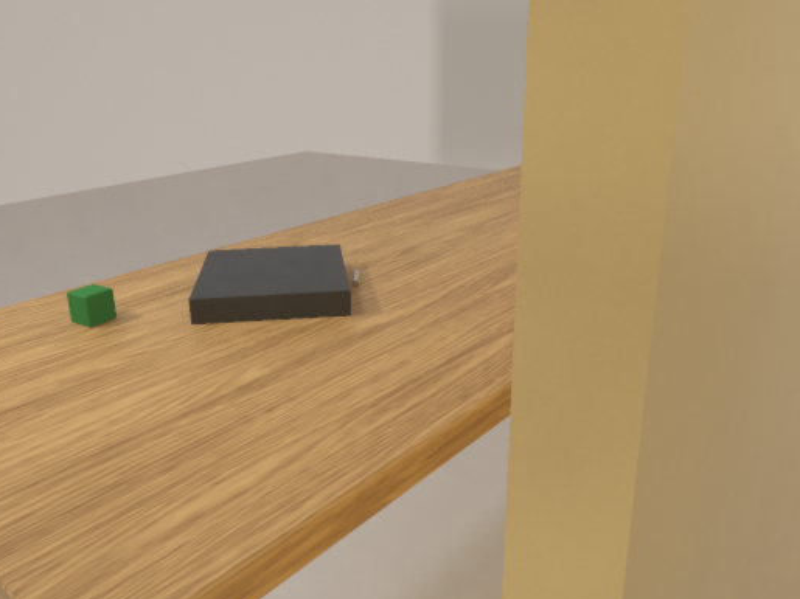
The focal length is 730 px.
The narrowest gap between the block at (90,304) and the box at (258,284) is 7.6cm.
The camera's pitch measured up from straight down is 71 deg.
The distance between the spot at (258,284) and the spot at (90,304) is 15.9cm.
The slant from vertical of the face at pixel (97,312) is 1 deg.
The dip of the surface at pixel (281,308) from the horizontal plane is 90 deg.
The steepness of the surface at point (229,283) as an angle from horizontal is 0 deg.
